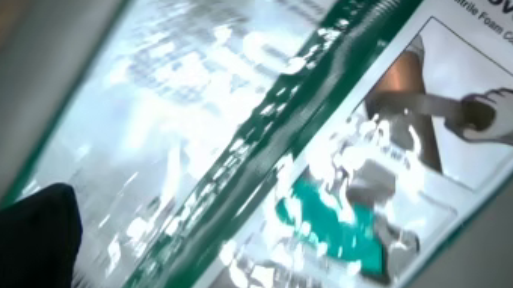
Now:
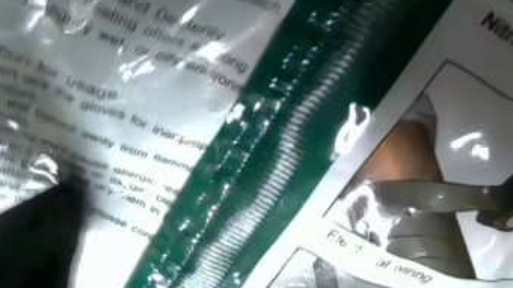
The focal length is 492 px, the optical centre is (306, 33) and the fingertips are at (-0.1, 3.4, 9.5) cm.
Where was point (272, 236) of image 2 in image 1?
[319, 123]
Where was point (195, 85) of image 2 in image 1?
[294, 18]
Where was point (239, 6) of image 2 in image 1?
out of view
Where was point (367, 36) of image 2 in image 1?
out of view
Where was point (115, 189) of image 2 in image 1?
[228, 86]
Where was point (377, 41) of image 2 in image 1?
[396, 2]
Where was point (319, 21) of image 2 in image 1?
out of view
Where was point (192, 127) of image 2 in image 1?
[286, 45]
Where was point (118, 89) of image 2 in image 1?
[251, 17]
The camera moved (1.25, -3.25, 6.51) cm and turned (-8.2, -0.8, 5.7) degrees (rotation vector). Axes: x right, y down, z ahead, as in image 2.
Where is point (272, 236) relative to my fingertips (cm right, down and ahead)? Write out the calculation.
In image 1: (319, 123)
Lens distortion: small
With the camera's turn undone = (319, 123) rotated by (8.2, 0.8, -5.7) degrees = (331, 50)
Parallax in y = 50 − 236 = -186 px
Pixels from centre = 50 − 33 = 17 px
Depth = (focal length × move down − pixels from centre × move ahead) / parallax = (492 × (-3.25) − 17 × 6.51) / (-186) = (-1599 − 110.67) / (-186) = -1709.67 / (-186) = 9.2 cm
Right of the camera = (x − centre x) × depth / focal length = (272 − 306) × 9.2 / 492 = -0.6 cm
Down from the camera = (y − centre y) × depth / focal length = (236 − 33) × 9.2 / 492 = 3.8 cm
From the fingertips = (right, down, depth) − fingertips = (-0.6, 3.8, 9.2) − (-0.1, 3.4, 9.5) = (-0.5, 0.4, -0.3) cm
Between the fingers? yes
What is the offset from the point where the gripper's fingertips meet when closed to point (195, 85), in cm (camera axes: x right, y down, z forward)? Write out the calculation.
In image 1: (294, 18)
Lens distortion: small
With the camera's turn undone = (294, 18) rotated by (8.2, 0.8, -5.7) degrees = (296, -52)
Parallax in y = -52 − 85 = -137 px
Pixels from centre = -52 − 33 = -85 px
Depth = (focal length × move down − pixels from centre × move ahead) / parallax = (492 × (-3.25) − (-85) × 6.51) / (-137) = (-1599 − (-553.35)) / (-137) = -1045.65 / (-137) = 7.6 cm
Right of the camera = (x − centre x) × depth / focal length = (195 − 306) × 7.6 / 492 = -1.7 cm
Down from the camera = (y − centre y) × depth / focal length = (85 − 33) × 7.6 / 492 = 0.8 cm
From the fingertips = (right, down, depth) − fingertips = (-1.7, 0.8, 7.6) − (-0.1, 3.4, 9.5) = (-1.6, -2.6, -1.9) cm
Between the fingers? no
